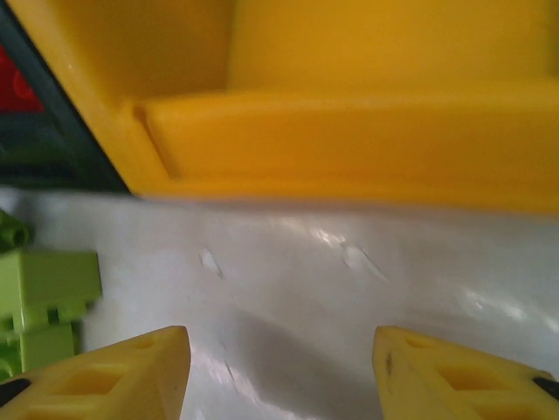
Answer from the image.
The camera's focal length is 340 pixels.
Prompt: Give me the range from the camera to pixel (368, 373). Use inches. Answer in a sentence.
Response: The estimated depth of pixel (368, 373) from the camera is 4.0 in.

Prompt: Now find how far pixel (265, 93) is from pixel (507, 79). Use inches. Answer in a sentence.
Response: Between pixel (507, 79) and pixel (265, 93), the distance is 2.9 in.

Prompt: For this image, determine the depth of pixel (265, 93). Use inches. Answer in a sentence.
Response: From the lens, pixel (265, 93) is about 2.8 in away.

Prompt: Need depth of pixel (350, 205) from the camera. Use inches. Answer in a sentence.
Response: Pixel (350, 205) appears at a camera distance of 4.3 in.

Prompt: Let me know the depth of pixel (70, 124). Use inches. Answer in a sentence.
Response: Pixel (70, 124) is at a depth of 3.3 in.

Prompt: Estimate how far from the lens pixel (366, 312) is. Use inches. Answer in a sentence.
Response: The scene depth at pixel (366, 312) is 4.1 in.

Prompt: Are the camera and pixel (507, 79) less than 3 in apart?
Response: No

